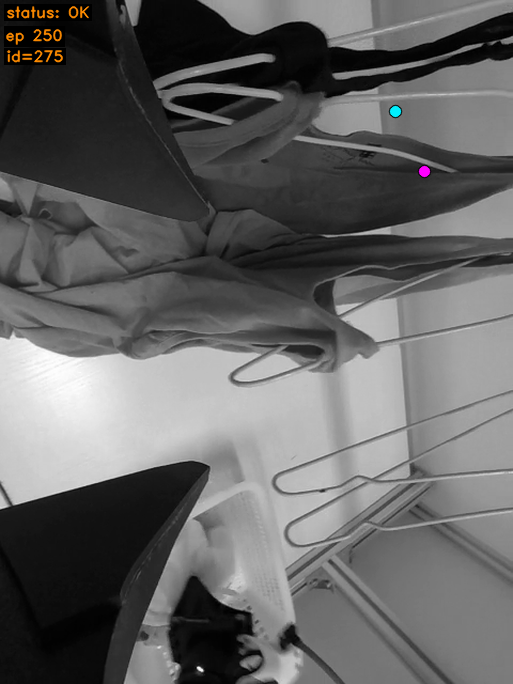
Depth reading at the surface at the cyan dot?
Estimated at 69.1 centimeters.

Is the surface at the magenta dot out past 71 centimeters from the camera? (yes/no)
no

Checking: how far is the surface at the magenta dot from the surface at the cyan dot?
They're about 38.5 centimeters apart.

